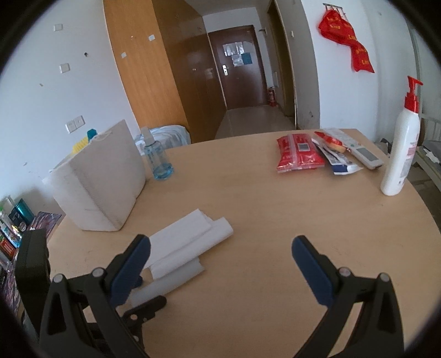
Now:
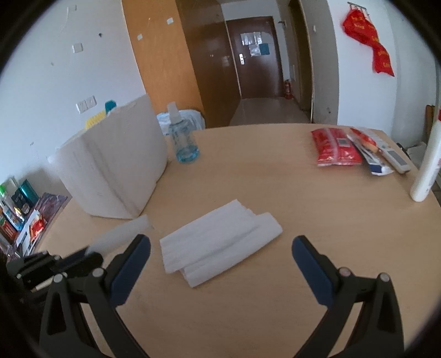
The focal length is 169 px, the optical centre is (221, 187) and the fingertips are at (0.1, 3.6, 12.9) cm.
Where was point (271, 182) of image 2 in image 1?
[232, 191]
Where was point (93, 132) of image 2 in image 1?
[78, 158]
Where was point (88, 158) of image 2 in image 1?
[76, 180]
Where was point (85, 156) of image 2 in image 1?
[73, 179]
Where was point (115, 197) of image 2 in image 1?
[100, 213]
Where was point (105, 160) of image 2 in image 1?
[89, 181]
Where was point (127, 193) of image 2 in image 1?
[110, 208]
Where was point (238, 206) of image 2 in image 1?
[199, 214]
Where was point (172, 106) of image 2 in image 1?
[145, 129]
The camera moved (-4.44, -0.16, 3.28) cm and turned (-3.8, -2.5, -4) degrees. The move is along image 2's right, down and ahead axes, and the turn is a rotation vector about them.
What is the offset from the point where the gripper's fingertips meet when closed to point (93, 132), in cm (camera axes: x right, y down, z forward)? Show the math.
Same point in image 1: (78, 158)
Lens distortion: too large to triangulate
Depth by eye ~ 15.6 cm
Right of the camera ~ -15.8 cm
Down from the camera ~ -6.8 cm
From the fingertips = (right, down, depth) - fingertips = (-15.8, -6.8, 15.6) - (0.1, 3.6, 12.9) = (-15.9, -10.4, 2.7) cm
Is that point where the fingertips would close? no
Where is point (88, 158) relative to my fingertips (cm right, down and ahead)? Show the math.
Same point in image 1: (76, 180)
Lens distortion: too large to triangulate
Depth by eye ~ 16.3 cm
Right of the camera ~ -16.9 cm
Down from the camera ~ -3.7 cm
From the fingertips = (right, down, depth) - fingertips = (-16.9, -3.7, 16.3) - (0.1, 3.6, 12.9) = (-17.0, -7.3, 3.4) cm
Is that point where the fingertips would close? no
